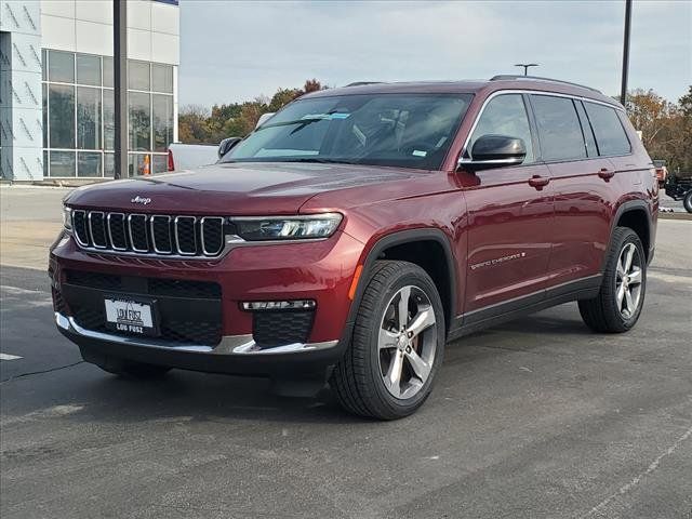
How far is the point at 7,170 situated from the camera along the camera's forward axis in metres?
37.9

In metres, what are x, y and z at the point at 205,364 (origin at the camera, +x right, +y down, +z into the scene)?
(-0.68, 0.51, 4.11)

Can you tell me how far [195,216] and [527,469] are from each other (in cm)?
194

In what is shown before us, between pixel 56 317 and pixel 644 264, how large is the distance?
190 inches

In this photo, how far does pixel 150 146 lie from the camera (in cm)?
4238

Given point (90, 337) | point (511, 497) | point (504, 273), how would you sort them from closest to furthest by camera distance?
point (511, 497) < point (90, 337) < point (504, 273)

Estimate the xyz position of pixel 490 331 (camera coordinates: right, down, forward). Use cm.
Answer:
(119, 59, 702)

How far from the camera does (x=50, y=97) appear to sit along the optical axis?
127 ft

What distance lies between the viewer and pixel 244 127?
2913 inches

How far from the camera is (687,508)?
3.47 meters

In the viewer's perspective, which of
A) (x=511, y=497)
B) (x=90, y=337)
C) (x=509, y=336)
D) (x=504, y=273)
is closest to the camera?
(x=511, y=497)

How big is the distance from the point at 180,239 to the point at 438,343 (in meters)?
1.56

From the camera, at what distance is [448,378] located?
547 centimetres

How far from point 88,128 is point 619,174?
36586mm

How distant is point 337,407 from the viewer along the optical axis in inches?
189

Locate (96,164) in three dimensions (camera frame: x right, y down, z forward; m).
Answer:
(-11.85, -4.50, 40.41)

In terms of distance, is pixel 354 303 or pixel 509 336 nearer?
pixel 354 303

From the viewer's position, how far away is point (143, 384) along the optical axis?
5402 mm

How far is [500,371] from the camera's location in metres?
5.70

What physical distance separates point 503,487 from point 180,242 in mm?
1877

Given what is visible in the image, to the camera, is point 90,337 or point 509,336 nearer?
point 90,337

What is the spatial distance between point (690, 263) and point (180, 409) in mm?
9400

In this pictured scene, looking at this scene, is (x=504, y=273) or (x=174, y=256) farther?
(x=504, y=273)
